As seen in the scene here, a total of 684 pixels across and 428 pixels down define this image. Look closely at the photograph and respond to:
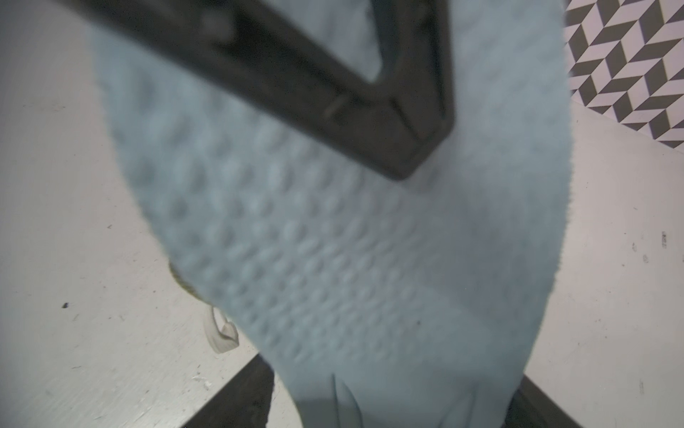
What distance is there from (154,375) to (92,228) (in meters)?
0.128

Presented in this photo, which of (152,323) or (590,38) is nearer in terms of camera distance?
(152,323)

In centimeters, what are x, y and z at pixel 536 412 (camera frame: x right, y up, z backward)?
(4.8, -4.7, -6.2)

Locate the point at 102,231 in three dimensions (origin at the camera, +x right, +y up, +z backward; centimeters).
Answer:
(-20.8, -0.9, -19.9)

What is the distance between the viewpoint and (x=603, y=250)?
9.68 inches

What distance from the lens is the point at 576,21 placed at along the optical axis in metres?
0.296

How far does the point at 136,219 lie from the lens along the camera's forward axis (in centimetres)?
20.6

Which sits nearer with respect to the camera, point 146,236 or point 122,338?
point 122,338

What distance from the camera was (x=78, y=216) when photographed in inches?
7.97

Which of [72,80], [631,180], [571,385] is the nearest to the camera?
[571,385]

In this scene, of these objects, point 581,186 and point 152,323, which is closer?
point 152,323

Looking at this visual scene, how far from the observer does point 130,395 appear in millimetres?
156

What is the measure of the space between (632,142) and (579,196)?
0.521 feet

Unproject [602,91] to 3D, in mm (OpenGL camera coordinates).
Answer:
(336, 161, -320)

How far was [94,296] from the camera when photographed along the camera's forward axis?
17.8 cm

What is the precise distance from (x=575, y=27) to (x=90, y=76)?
0.583m

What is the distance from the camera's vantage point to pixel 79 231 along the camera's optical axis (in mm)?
197

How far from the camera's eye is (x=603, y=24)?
28.5cm

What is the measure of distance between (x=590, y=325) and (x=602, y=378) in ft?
0.124

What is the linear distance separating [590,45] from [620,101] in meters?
0.082

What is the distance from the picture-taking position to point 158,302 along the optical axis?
0.181 m

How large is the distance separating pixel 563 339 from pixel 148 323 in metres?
0.327

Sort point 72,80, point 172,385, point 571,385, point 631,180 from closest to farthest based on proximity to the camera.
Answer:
point 172,385, point 571,385, point 72,80, point 631,180
